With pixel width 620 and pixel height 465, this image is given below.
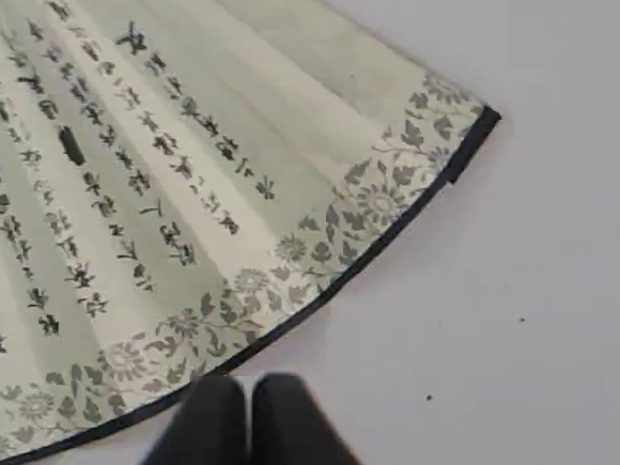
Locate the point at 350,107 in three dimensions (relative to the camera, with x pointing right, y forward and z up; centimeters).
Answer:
(1.5, 35.8, 4.6)

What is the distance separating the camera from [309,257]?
1.168ft

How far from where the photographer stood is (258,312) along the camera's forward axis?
0.349 metres

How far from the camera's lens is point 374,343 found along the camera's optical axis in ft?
1.164

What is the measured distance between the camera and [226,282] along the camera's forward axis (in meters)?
0.351

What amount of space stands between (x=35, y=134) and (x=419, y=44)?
0.484 ft

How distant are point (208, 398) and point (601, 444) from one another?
10.85 inches

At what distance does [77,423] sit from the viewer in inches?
13.81

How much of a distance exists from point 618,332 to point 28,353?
0.697ft

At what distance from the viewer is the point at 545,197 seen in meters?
0.360

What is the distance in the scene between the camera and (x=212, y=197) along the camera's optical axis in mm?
356

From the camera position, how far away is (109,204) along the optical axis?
35.8 centimetres

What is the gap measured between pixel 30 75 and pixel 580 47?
0.205 meters

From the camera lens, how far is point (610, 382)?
35.4cm

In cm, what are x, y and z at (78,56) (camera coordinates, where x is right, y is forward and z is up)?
(-8.6, 35.7, 6.6)

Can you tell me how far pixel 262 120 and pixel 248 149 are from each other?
0.012 m

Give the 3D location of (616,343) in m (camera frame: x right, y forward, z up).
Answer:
(0.108, 0.355, -0.039)

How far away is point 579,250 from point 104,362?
0.176 metres
